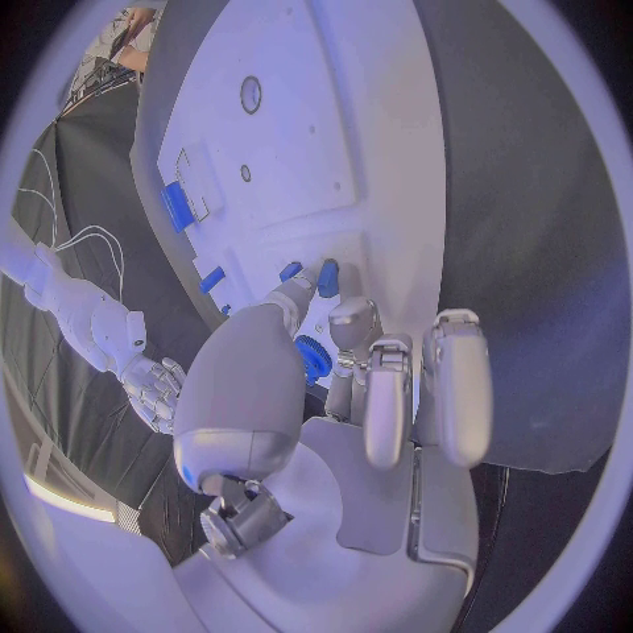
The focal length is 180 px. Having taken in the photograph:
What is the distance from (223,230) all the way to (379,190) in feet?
0.636

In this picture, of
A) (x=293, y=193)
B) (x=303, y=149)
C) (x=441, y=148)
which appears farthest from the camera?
(x=293, y=193)

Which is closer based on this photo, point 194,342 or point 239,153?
point 239,153

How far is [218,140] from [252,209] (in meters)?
0.071

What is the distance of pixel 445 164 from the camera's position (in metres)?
0.064

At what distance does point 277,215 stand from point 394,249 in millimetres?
92

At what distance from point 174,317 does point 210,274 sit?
1069 millimetres

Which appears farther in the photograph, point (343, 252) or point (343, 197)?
point (343, 252)

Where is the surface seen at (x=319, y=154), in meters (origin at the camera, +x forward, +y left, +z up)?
(0.089, 0.000, 0.078)

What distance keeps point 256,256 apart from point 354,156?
5.48 inches

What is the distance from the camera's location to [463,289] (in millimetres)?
97

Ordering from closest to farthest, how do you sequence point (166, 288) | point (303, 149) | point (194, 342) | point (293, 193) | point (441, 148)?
1. point (441, 148)
2. point (303, 149)
3. point (293, 193)
4. point (166, 288)
5. point (194, 342)

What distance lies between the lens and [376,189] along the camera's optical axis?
9.1cm

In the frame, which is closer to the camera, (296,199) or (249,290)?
(296,199)

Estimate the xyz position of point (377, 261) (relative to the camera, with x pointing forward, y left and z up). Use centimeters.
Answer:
(11.7, -4.0, 3.2)

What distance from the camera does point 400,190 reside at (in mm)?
84

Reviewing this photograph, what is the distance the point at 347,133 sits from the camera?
0.078 meters

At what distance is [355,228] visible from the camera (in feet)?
0.368

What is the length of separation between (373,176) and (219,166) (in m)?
0.155

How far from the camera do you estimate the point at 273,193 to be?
0.397ft

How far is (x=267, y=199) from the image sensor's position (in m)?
0.127

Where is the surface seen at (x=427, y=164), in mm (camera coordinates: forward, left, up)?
(69, -56, 65)

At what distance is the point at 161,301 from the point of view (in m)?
0.847
